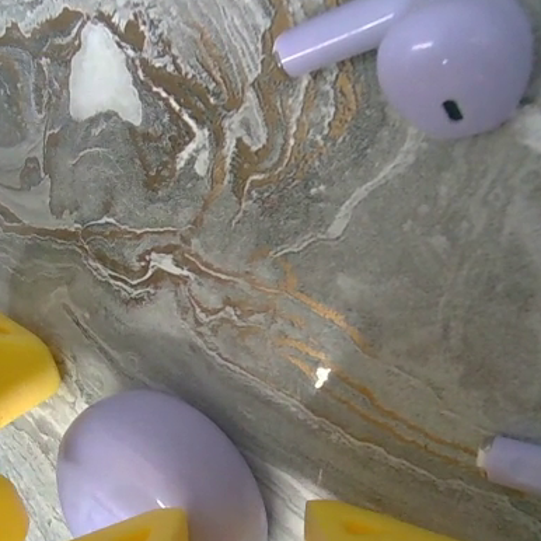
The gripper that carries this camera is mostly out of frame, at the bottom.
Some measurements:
Q: Fingertips to the earbuds near (449,56), what's the distance? Tell me briefly.
A: Estimated at 7.6 centimetres.
